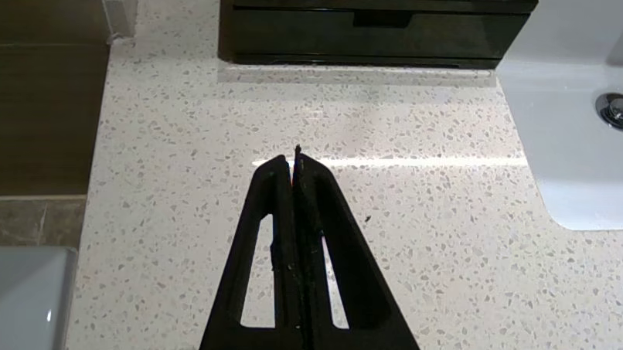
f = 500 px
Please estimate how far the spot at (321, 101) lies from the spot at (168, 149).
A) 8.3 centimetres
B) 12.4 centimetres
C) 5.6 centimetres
B)

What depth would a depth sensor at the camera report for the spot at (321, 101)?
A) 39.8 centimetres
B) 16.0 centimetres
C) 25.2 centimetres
A)

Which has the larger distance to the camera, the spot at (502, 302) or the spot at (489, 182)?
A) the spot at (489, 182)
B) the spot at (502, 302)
A)

